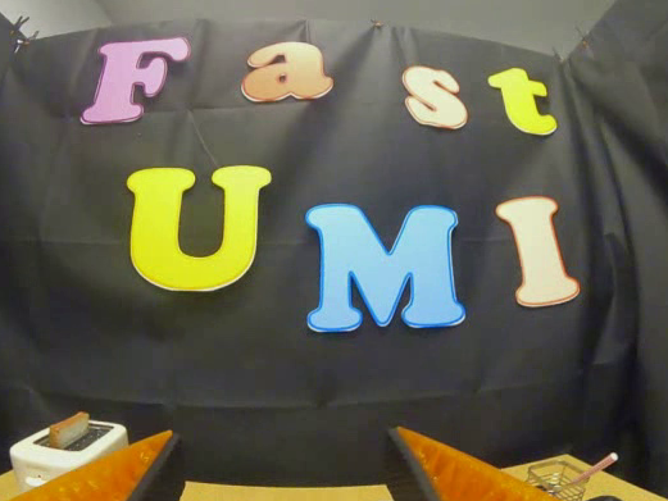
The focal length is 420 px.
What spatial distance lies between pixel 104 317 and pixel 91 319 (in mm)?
30

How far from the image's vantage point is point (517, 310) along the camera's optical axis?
858 mm

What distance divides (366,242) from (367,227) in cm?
3.9

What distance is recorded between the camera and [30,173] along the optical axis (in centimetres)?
78.9

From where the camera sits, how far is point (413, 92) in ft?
3.292

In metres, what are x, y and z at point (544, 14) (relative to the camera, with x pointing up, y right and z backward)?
(1.483, 1.190, -1.728)

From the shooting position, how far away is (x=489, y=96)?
1.036m

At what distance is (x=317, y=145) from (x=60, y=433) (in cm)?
80.9

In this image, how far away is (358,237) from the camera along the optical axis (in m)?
0.865

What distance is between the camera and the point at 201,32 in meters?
0.998

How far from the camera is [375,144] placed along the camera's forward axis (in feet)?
3.076

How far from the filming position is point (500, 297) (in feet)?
2.832

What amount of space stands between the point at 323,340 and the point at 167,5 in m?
2.225

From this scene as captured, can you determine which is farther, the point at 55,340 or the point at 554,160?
the point at 554,160

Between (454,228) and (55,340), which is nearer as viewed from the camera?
(55,340)

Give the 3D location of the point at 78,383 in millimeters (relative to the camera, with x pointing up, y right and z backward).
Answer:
(-307, -511, -695)

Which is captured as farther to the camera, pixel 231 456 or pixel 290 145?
pixel 290 145

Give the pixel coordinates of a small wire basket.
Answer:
(562, 478)
